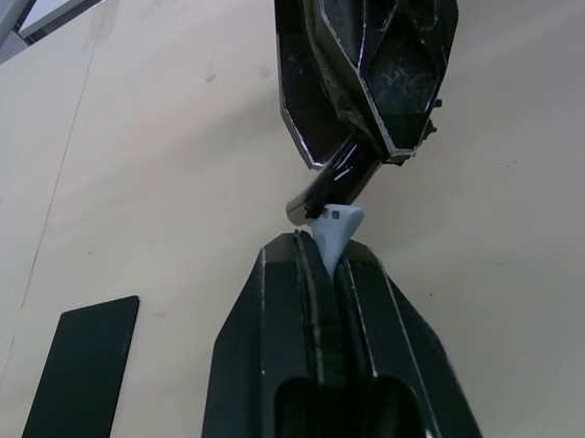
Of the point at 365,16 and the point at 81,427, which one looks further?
the point at 81,427

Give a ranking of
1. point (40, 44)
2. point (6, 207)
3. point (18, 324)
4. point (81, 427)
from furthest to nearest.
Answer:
point (40, 44) → point (6, 207) → point (18, 324) → point (81, 427)

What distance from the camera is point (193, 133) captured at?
293 mm

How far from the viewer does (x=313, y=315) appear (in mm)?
66

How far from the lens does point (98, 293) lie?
0.773ft

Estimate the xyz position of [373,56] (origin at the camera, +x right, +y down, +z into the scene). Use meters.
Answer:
(0.014, -0.029, 0.074)

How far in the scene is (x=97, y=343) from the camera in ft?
0.691

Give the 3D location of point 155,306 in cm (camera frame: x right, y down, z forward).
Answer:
(-7.1, 4.5, 21.2)

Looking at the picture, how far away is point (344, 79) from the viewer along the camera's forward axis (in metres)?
0.077

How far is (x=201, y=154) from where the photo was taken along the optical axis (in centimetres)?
27.3

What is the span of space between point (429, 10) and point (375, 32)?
1.3 centimetres

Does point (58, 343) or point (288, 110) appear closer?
point (288, 110)

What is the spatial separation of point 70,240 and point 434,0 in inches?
10.81

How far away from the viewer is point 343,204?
0.083 m

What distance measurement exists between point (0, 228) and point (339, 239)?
35.5cm

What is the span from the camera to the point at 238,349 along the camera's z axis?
0.062m

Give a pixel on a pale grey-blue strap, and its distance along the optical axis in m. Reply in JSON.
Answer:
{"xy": [337, 229], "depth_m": 0.079}

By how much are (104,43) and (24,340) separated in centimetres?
39.1
